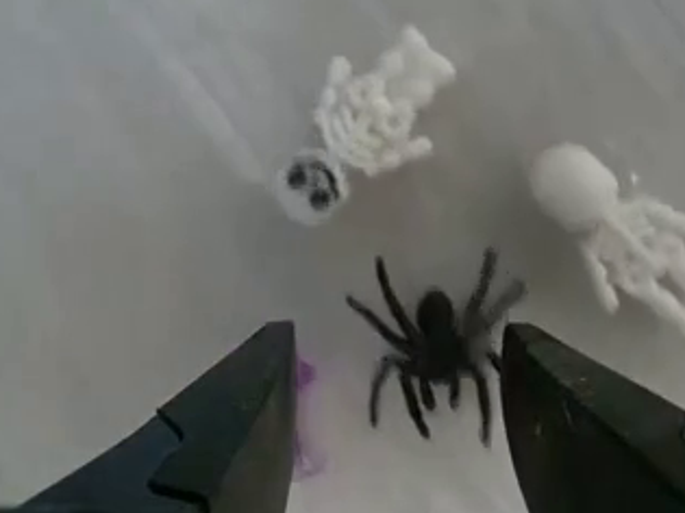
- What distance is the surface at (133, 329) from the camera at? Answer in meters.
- approximately 0.136 meters
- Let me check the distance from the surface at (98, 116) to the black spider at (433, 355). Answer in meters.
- approximately 0.074 meters
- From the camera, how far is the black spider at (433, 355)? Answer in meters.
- approximately 0.127 meters
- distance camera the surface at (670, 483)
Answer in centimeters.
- approximately 6.4 centimeters
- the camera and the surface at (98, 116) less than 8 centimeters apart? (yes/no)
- no
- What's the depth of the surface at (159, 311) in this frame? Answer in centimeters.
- approximately 13.4 centimeters
